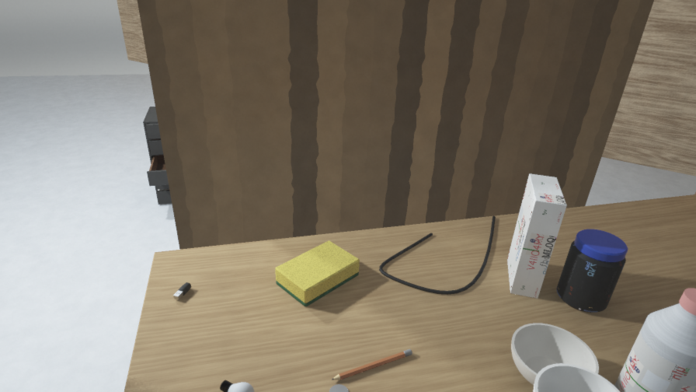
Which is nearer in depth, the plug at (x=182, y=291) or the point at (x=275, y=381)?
The point at (x=275, y=381)
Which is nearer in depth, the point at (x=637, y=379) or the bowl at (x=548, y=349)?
The point at (x=637, y=379)
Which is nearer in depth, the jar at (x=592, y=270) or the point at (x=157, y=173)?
The jar at (x=592, y=270)
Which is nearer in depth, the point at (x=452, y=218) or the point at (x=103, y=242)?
The point at (x=452, y=218)
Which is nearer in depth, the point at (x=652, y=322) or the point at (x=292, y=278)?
The point at (x=652, y=322)
